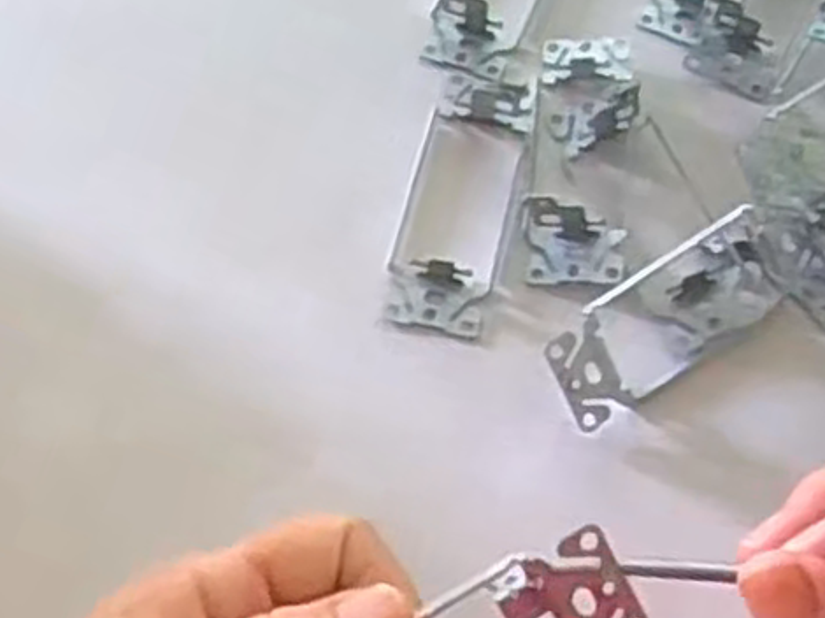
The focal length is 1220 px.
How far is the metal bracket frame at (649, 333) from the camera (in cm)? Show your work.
Edges: (559, 387), (761, 254)
Physical size ≈ 8.0 cm
Size in pixels = √((761 − 559)² + (387 − 254)²) = 242 px
Distance = focal length × physical size ÷ size in pixels = 1220 × 8.0 ÷ 242 = 40.3 cm
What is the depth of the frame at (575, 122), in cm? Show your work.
Edges: (592, 38), (571, 284)
Physical size ≈ 8.8 cm
Size in pixels = √((592 − 571)² + (284 − 38)²) = 247 px
Distance = focal length × physical size ÷ size in pixels = 1220 × 8.8 ÷ 247 = 43.5 cm
